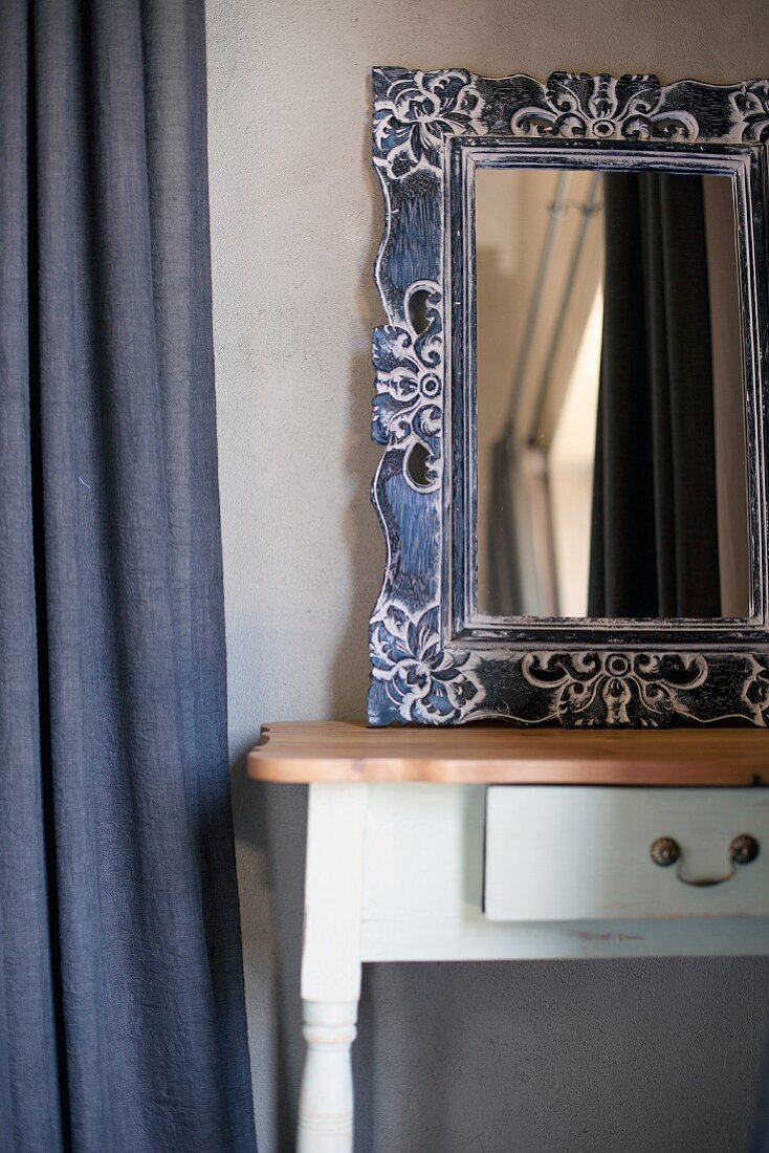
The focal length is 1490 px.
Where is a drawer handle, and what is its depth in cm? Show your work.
Position in the image: (674, 856)
Edge pixels: (652, 860), (757, 854)
Apparent size = √((757 - 652)² + (860 - 854)²) = 105 px
Real size ≈ 8.8 cm
Depth = focal length · real size / apparent size = 1490 · 8.8 / 105 = 124.9 cm
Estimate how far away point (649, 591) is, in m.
1.50
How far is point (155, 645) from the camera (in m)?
1.40
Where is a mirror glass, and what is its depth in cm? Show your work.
Position in the image: (610, 395)
Edge pixels: (599, 171), (620, 617)
Apparent size = √((620 - 599)² + (617 - 171)²) = 446 px
Real size ≈ 45.2 cm
Depth = focal length · real size / apparent size = 1490 · 45.2 / 446 = 151.0 cm
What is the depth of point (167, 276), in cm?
145.3
